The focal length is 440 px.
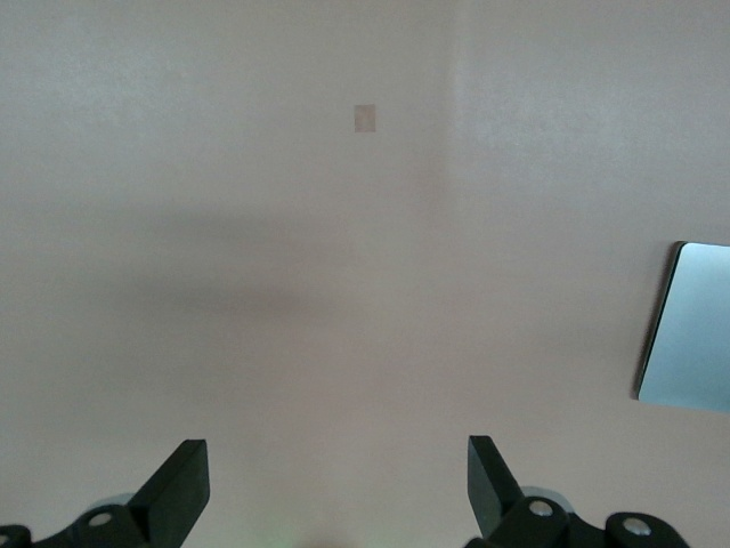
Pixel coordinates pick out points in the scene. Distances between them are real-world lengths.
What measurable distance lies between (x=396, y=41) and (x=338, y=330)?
1.135 ft

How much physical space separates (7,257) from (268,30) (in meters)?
0.445

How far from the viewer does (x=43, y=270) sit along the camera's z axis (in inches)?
22.56

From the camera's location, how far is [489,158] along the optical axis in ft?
1.665

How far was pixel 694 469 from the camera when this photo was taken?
0.595 m

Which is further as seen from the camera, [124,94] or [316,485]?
[316,485]

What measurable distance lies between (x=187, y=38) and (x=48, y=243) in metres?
0.315

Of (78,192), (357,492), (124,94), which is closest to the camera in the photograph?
(124,94)

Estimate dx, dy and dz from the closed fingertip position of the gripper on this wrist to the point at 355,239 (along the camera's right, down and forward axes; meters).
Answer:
(-0.006, -0.111, 0.376)

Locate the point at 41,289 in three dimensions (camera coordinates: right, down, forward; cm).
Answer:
(-43.3, 1.4, 58.0)

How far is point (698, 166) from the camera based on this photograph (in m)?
0.497

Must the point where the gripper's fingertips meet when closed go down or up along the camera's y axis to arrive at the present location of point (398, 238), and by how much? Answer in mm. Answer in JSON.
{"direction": "up", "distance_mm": 112}

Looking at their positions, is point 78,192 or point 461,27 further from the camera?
point 78,192

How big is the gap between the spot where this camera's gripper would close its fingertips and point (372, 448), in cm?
48.2

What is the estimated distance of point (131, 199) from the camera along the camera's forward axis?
0.543 metres

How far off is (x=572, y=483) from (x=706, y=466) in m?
0.177

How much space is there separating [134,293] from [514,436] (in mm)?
542

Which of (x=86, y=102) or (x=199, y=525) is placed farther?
(x=199, y=525)

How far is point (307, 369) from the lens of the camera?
58.9cm

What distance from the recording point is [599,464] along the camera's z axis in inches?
23.65

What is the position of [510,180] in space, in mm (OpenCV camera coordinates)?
(165, -114, 513)

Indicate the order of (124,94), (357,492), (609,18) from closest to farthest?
(609,18) → (124,94) → (357,492)

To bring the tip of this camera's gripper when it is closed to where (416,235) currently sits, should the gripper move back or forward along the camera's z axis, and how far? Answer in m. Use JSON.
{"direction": "forward", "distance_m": 0.371}

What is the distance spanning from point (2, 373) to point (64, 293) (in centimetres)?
16.3

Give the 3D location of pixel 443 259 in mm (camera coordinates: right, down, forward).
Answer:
(91, -23, 541)

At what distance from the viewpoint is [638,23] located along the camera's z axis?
464mm

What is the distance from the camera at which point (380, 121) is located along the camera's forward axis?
0.504 m
